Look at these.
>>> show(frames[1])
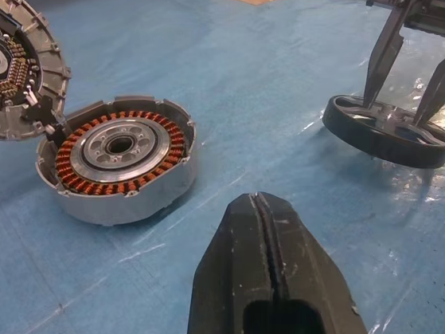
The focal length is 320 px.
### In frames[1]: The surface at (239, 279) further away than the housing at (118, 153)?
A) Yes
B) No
B) No

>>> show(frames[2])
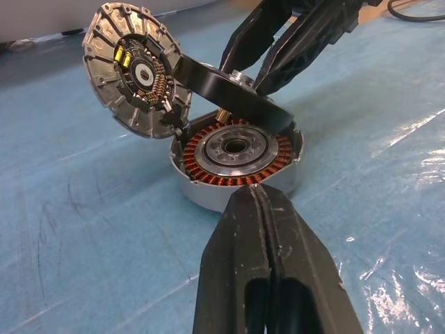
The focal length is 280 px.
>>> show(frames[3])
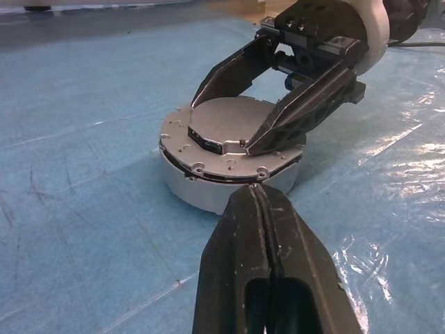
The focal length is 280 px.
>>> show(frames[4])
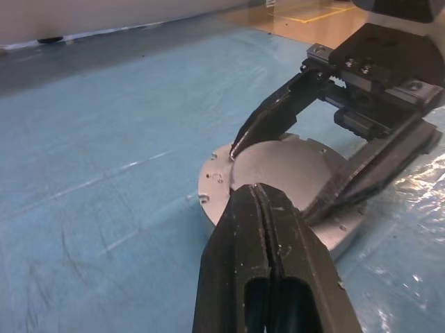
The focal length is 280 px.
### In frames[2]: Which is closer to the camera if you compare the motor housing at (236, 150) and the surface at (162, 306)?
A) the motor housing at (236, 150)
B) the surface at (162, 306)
B) the surface at (162, 306)

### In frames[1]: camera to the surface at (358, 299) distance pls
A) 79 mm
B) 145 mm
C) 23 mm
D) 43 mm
B) 145 mm

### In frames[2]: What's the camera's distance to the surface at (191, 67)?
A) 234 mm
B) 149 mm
B) 149 mm

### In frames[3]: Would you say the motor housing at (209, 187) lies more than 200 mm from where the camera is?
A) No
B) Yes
A) No

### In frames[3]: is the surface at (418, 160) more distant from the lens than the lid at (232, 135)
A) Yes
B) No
A) Yes

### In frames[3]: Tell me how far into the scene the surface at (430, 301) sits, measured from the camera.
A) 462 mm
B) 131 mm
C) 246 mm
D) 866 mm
B) 131 mm

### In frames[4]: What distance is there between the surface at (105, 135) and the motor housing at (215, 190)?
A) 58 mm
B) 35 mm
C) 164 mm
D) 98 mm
C) 164 mm

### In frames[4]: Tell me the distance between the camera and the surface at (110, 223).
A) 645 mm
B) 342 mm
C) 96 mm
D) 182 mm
D) 182 mm

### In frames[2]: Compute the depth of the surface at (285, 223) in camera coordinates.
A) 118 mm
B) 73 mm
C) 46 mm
B) 73 mm

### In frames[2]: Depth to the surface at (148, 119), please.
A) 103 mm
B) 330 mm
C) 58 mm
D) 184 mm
D) 184 mm

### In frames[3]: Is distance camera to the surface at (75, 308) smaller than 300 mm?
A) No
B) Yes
B) Yes

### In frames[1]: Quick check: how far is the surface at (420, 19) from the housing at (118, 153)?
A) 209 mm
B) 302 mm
A) 209 mm

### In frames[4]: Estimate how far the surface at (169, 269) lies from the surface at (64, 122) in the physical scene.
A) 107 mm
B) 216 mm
B) 216 mm

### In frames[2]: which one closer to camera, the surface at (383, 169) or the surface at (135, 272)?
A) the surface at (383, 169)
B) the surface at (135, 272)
B) the surface at (135, 272)

